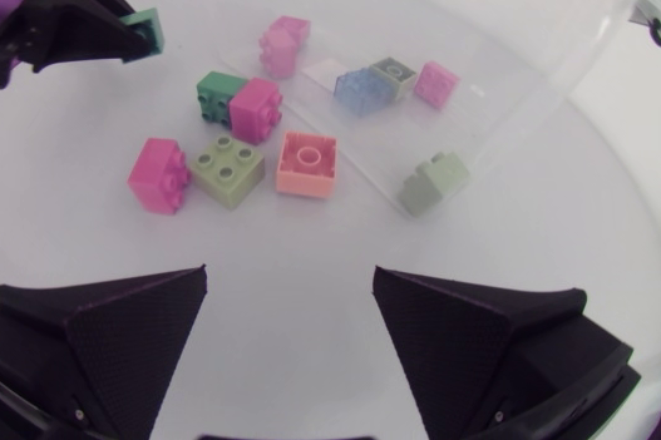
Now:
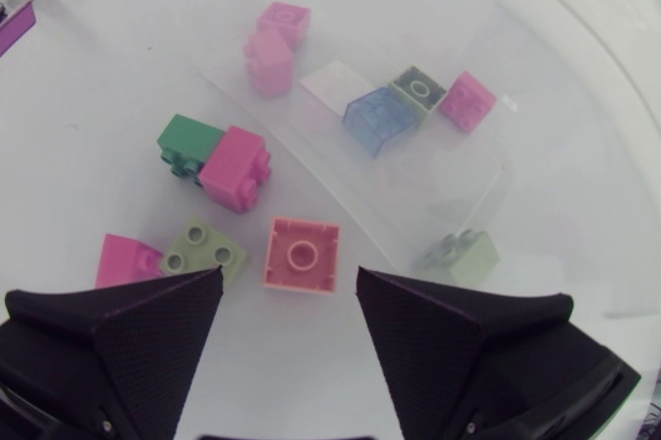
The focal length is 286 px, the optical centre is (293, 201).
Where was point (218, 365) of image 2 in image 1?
[228, 262]
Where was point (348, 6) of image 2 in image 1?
[339, 27]
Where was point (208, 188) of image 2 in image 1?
[235, 113]
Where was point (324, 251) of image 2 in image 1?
[325, 153]
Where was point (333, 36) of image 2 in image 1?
[327, 45]
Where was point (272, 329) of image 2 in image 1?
[281, 228]
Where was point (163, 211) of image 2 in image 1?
[191, 144]
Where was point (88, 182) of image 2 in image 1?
[123, 128]
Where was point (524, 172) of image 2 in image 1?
[492, 138]
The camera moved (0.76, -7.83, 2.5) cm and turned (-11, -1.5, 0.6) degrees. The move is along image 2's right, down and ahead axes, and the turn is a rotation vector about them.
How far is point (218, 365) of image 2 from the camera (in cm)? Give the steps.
Same point in image 1: (228, 262)
Lens distortion: too large to triangulate
Depth by eye ≈ 12.3 cm
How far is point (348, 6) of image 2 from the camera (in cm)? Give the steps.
Same point in image 1: (339, 27)
Lens distortion: too large to triangulate
Depth by eye ≈ 22.7 cm
